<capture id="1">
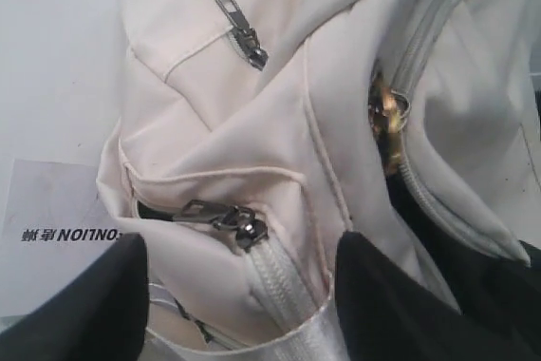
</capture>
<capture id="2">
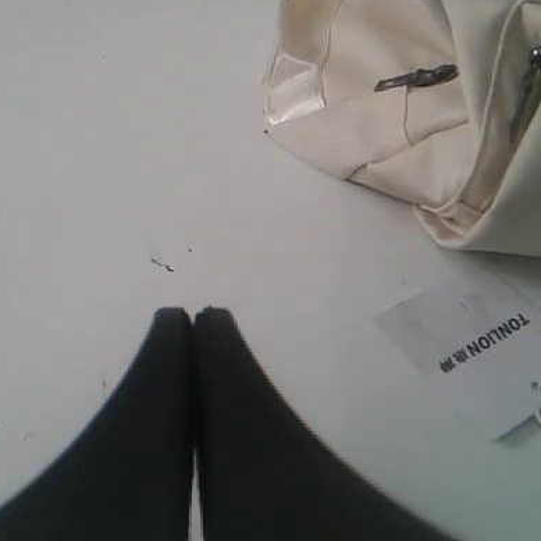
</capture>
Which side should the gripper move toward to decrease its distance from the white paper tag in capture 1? left
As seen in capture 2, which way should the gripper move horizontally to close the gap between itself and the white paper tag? right
